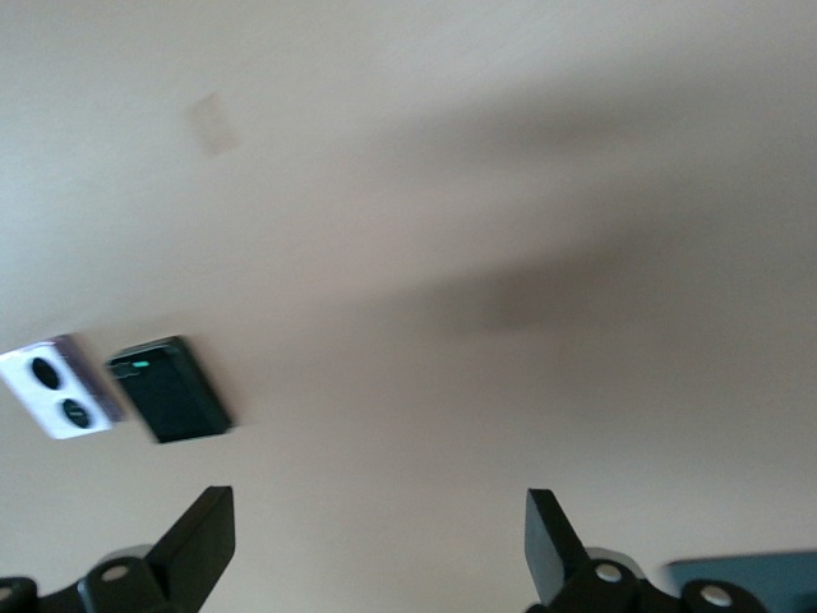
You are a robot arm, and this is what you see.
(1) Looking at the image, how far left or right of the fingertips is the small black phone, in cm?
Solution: 17.5 cm left
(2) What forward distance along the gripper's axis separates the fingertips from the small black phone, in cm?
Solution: ~20.8 cm
